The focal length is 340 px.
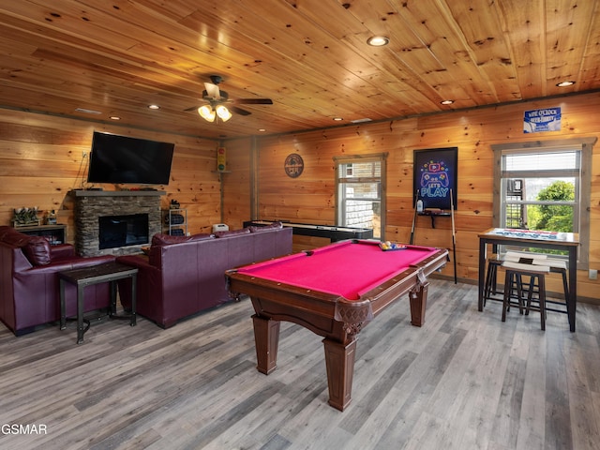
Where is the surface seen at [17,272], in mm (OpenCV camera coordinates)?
(-2534, 424, 3086)

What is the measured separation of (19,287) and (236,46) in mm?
2874

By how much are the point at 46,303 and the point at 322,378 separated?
2.71 metres

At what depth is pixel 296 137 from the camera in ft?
22.0

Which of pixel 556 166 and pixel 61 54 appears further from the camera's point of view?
pixel 556 166

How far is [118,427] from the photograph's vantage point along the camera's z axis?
1942 millimetres

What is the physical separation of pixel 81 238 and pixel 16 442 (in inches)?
173

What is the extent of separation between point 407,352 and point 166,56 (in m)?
3.33

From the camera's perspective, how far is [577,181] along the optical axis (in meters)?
4.25

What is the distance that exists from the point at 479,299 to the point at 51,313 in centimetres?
442

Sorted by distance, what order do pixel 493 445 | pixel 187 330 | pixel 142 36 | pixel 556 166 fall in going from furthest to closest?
pixel 556 166 → pixel 187 330 → pixel 142 36 → pixel 493 445

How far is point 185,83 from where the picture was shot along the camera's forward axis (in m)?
3.87

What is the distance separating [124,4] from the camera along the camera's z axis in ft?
7.38

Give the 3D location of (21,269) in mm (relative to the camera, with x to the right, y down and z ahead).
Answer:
(-2510, 401, 3098)

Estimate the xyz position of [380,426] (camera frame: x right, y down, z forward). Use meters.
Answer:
(0.46, 1.15, 1.98)

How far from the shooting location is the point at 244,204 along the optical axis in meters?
7.62

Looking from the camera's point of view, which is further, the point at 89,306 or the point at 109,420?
the point at 89,306

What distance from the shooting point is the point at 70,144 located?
5.61m

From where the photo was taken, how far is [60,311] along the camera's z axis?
3.35 meters

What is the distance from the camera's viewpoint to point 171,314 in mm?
3357

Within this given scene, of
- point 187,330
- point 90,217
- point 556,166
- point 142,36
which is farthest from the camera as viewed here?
point 90,217

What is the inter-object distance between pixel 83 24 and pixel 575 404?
13.9ft

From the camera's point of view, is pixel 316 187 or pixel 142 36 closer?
pixel 142 36
